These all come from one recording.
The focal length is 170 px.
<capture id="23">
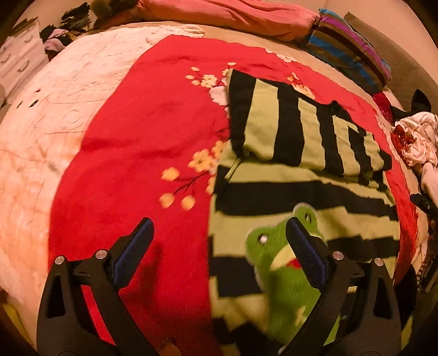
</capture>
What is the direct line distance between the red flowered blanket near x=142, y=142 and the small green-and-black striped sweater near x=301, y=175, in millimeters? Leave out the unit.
210
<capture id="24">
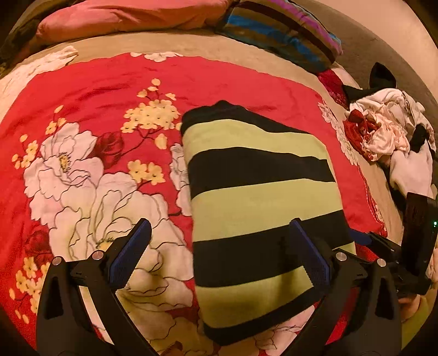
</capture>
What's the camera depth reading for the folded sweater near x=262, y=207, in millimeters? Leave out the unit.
135
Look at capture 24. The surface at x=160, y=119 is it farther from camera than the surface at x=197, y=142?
yep
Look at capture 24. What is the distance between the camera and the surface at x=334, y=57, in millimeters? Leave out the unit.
576
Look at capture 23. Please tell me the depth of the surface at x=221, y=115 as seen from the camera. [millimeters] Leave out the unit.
245
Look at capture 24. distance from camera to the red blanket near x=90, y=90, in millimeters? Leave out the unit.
196
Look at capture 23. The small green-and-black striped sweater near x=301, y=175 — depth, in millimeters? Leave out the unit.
206
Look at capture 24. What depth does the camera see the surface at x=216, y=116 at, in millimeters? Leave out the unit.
183
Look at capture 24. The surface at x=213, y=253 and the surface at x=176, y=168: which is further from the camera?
surface at x=176, y=168
